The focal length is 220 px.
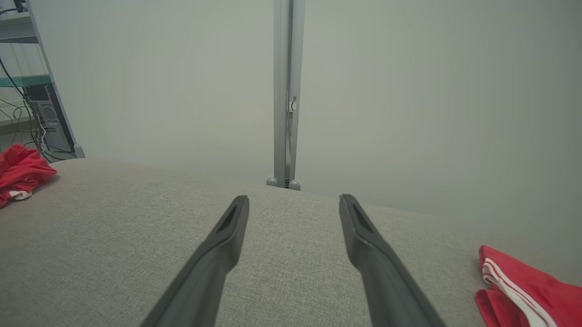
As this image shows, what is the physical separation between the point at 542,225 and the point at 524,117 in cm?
29.1

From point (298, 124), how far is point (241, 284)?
49.9cm

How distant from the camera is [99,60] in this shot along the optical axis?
0.740 meters

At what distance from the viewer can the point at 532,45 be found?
0.413m

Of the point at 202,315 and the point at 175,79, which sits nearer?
the point at 202,315

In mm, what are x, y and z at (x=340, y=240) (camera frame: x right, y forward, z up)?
(63, 288, -77)

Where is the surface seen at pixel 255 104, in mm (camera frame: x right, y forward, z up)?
(-102, 641, 219)

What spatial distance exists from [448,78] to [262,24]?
0.450m

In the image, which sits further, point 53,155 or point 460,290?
point 53,155

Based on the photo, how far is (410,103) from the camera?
527 mm

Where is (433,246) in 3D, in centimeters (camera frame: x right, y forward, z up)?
(19.0, 29.5, -8.7)

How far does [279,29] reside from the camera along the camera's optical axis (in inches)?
21.42

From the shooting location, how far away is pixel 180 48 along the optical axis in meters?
0.636

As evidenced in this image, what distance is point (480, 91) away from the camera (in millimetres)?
474

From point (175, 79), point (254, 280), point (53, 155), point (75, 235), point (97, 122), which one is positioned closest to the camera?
point (254, 280)

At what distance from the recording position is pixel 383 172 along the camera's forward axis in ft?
2.023

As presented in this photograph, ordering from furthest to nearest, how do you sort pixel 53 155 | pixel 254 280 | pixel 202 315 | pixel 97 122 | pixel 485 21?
1. pixel 53 155
2. pixel 97 122
3. pixel 485 21
4. pixel 254 280
5. pixel 202 315

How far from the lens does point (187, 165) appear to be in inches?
32.12

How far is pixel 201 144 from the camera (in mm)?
757

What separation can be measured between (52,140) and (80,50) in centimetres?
95.8

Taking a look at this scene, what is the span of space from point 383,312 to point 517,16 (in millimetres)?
642

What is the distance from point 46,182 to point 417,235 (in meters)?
0.640

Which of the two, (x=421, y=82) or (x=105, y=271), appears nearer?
(x=105, y=271)
